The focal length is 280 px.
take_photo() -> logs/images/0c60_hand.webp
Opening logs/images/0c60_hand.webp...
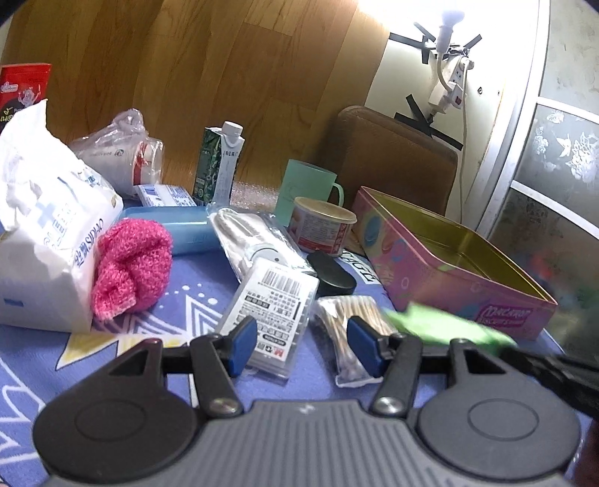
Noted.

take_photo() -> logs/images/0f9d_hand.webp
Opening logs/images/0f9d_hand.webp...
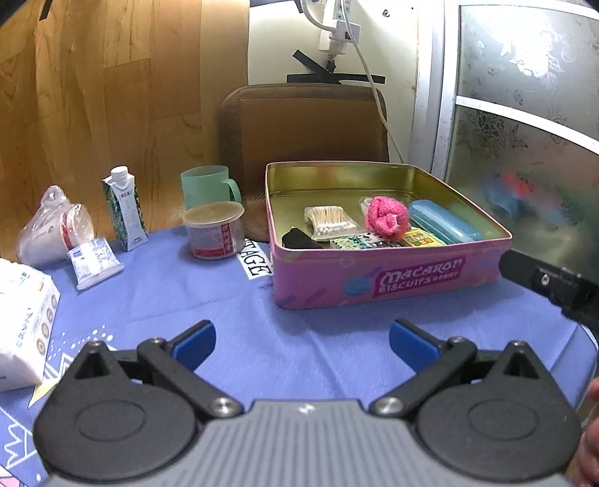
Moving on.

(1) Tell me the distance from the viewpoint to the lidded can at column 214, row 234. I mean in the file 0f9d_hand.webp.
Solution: It's roughly 34.1 centimeters from the lens.
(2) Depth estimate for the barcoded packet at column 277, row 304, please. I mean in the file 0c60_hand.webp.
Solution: Roughly 19.5 centimeters from the viewpoint.
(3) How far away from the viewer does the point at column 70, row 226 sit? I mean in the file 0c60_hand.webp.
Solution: Close to 12.4 centimeters.
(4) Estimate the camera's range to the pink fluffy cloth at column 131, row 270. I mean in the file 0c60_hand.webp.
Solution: It's roughly 14.9 centimeters from the lens.
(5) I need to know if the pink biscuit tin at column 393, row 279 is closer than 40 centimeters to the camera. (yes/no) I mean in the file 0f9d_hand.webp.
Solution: yes
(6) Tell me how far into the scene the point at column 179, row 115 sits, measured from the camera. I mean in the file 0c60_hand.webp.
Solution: Roughly 38.2 centimeters.
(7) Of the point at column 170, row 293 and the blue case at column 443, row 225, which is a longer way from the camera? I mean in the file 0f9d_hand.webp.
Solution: My answer is the blue case at column 443, row 225.
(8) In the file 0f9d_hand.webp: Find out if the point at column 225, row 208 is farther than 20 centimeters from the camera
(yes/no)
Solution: yes
